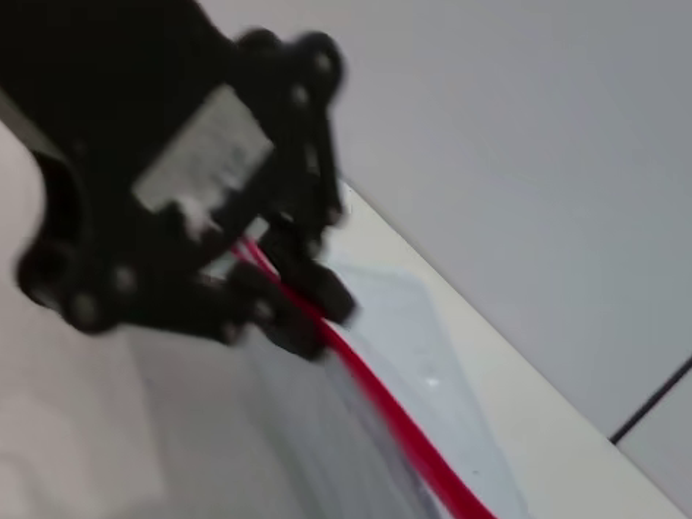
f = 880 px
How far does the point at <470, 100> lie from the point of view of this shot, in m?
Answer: 0.495
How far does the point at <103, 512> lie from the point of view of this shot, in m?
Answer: 0.321
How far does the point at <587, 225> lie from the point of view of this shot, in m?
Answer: 0.463
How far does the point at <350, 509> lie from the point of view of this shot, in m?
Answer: 0.369
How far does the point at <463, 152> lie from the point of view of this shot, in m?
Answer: 0.505
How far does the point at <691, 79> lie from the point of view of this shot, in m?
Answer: 0.413
